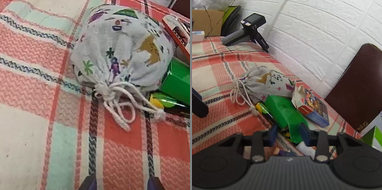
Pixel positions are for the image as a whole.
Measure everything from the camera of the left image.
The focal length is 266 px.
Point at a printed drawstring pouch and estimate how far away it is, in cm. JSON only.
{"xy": [124, 52], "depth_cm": 19.0}
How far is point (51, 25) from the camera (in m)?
0.240
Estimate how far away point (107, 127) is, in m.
0.200
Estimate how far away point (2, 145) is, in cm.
15.6
